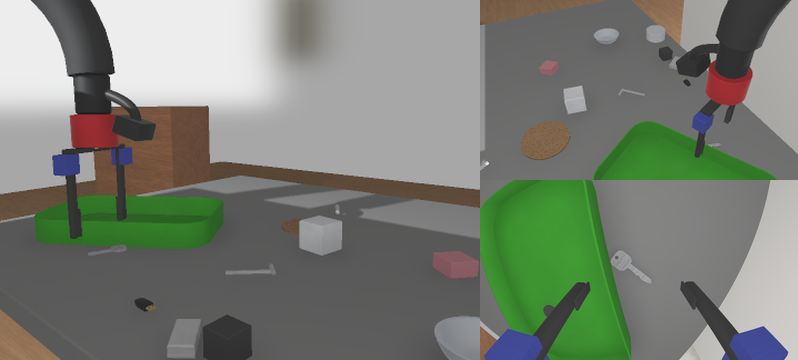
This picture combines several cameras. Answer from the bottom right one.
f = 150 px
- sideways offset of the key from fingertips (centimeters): 1.0 to the left
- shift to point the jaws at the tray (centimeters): 10.7 to the left, then 1.8 up
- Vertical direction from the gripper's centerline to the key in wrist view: up
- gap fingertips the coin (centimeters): 14.0
